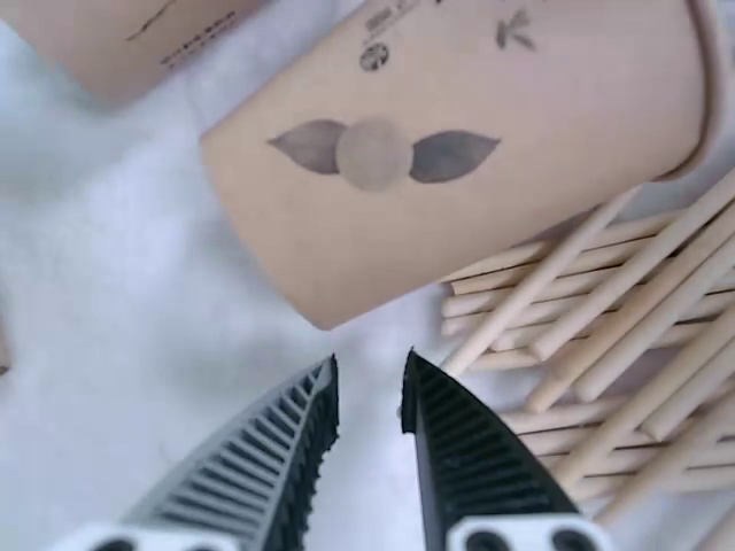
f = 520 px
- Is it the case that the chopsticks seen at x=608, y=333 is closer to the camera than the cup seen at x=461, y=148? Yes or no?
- No.
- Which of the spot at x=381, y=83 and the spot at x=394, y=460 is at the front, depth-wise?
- The spot at x=381, y=83 is in front.
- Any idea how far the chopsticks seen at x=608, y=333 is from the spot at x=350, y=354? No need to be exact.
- 3 in or so.
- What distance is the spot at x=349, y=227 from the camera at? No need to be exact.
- 4 in.
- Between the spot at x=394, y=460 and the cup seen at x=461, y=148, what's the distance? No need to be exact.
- Looks like 3 in.
